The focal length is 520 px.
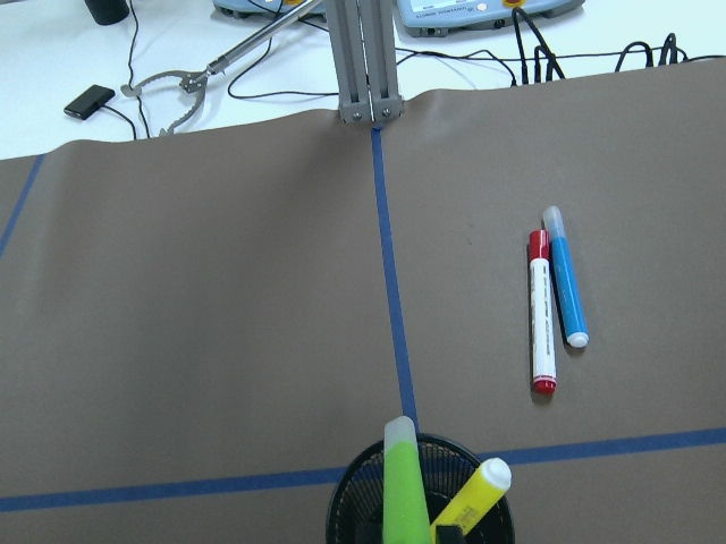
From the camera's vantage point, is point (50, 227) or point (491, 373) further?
point (50, 227)

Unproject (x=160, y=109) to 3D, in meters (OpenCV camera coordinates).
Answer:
(-0.324, -0.258, 0.837)

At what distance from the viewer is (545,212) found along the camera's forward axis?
0.469 metres

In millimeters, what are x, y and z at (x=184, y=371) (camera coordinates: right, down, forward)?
(-147, 83, 429)

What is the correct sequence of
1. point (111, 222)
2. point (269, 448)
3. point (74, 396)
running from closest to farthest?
1. point (269, 448)
2. point (74, 396)
3. point (111, 222)

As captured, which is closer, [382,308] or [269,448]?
[269,448]

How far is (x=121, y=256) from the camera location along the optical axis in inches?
20.18

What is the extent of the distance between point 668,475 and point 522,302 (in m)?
0.156

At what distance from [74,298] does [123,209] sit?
0.113m

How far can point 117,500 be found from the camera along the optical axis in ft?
1.225

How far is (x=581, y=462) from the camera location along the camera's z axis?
350mm

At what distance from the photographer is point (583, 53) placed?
78.5 centimetres

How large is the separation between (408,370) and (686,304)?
0.223 metres

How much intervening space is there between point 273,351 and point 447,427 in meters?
0.151

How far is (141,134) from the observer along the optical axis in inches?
31.59

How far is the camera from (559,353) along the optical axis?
39.8cm

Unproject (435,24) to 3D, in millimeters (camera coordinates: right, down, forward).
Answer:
(114, -393, 836)

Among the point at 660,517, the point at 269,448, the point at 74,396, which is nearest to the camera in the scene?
the point at 660,517

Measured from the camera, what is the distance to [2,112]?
889 millimetres

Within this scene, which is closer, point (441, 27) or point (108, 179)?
point (108, 179)

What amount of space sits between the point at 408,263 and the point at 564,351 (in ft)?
0.484

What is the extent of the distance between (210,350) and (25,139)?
0.636 m

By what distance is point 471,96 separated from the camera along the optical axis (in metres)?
0.587
